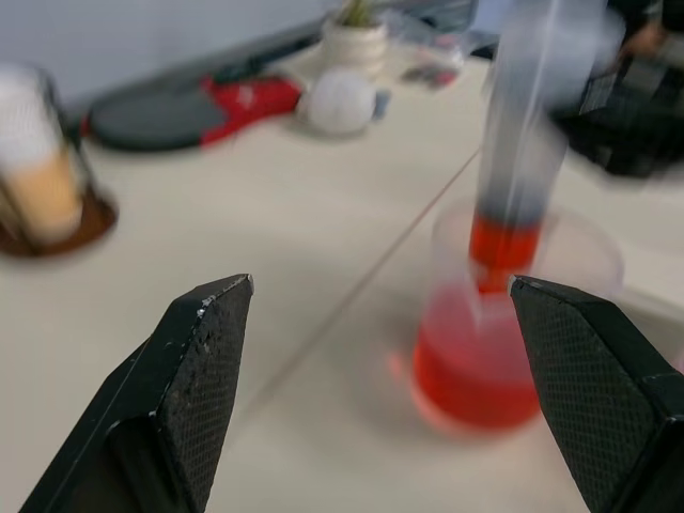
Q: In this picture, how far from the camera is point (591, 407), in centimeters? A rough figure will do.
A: 7 cm
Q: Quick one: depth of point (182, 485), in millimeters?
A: 62 mm
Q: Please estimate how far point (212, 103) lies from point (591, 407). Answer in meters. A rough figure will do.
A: 0.55 m
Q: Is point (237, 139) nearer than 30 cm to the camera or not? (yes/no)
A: no
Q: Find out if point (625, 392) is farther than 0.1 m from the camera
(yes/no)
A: no
